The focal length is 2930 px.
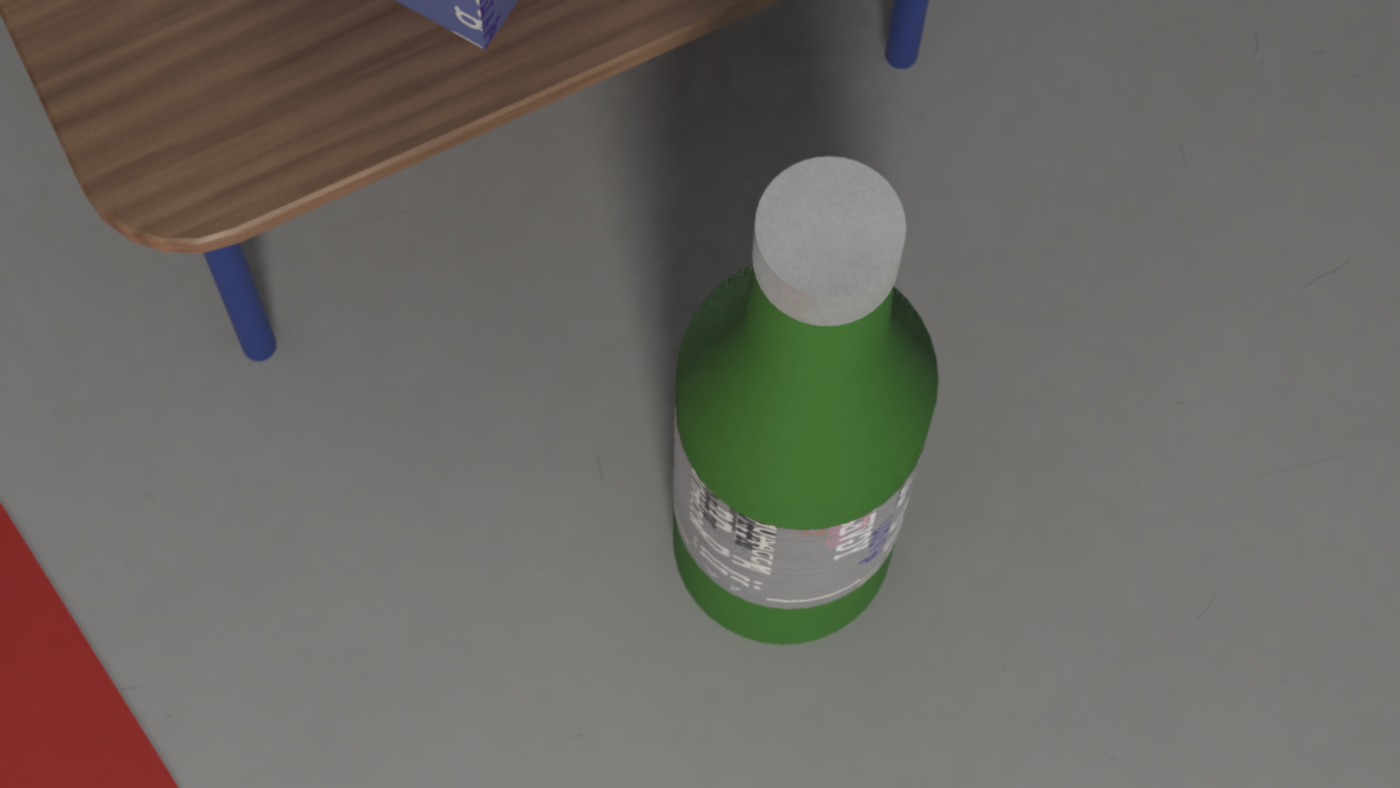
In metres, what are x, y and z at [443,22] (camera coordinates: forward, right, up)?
(0.706, -0.062, 0.090)

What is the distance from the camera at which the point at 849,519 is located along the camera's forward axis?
2.234 feet

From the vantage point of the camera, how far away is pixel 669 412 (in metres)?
0.812

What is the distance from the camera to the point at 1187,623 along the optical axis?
0.795m

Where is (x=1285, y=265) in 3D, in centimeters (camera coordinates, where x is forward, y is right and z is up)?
(82.8, 16.5, 3.6)

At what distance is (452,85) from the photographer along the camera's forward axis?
0.705 metres

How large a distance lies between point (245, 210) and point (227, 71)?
0.120 feet

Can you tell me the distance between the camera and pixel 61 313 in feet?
2.684

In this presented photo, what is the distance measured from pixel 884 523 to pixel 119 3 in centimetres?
22.4

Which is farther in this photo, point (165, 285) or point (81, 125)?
point (165, 285)

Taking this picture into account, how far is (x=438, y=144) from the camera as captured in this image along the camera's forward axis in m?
0.702

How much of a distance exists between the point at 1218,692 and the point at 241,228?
0.956ft

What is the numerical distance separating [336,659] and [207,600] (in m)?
0.039

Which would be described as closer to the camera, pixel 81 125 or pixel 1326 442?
pixel 81 125

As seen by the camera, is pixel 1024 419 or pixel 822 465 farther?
pixel 1024 419

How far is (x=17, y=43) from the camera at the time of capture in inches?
27.83

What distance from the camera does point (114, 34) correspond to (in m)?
0.708

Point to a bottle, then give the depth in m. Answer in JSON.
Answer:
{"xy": [802, 411], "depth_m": 0.634}
